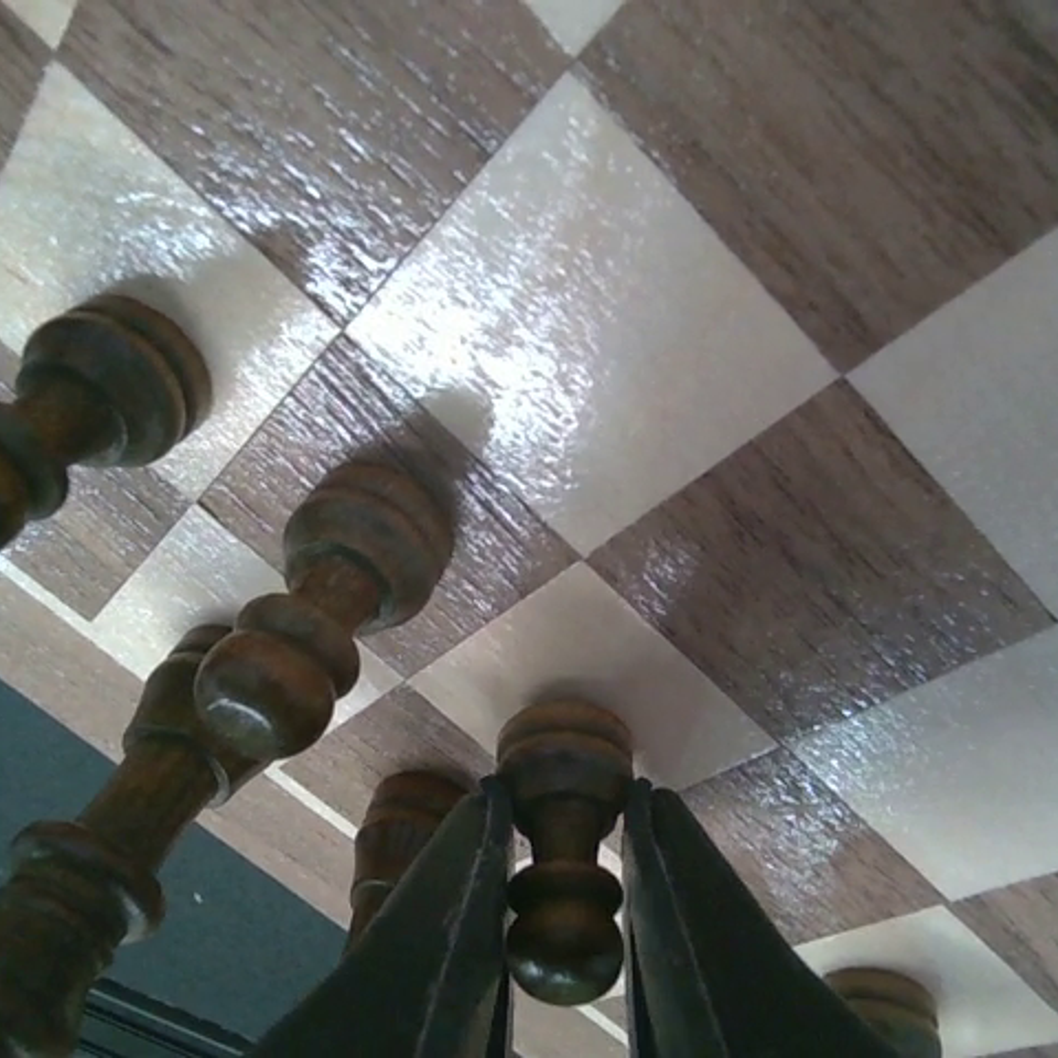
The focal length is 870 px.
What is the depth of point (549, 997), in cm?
8.3
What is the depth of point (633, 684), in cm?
9.2
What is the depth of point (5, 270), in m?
0.081
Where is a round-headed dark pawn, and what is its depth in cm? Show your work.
Pixel: (565, 750)
Endpoints: (565, 702), (565, 1003)
Size in pixels = 1003 - 702 = 301 px
Physical size ~ 2.9 cm
Distance = focal length * physical size / size in pixels = 870 * 2.9 / 301 = 8.4 cm
